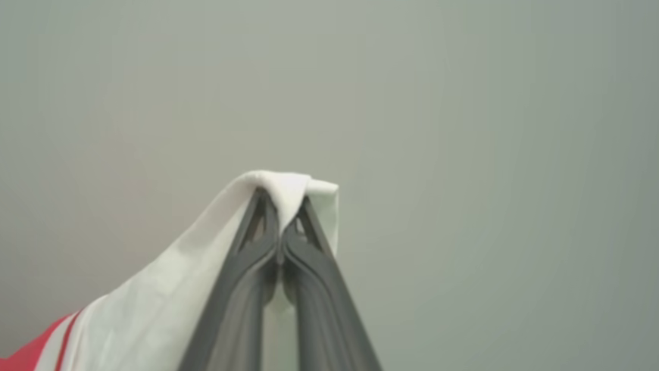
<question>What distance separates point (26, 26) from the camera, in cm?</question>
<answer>29.2 cm</answer>
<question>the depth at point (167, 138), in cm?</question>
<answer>31.9 cm</answer>
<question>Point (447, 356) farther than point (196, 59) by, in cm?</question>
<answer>5.0 cm</answer>
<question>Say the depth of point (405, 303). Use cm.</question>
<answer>34.8 cm</answer>
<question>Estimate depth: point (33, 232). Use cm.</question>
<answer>33.7 cm</answer>
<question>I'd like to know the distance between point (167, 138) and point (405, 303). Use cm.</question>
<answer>25.9 cm</answer>
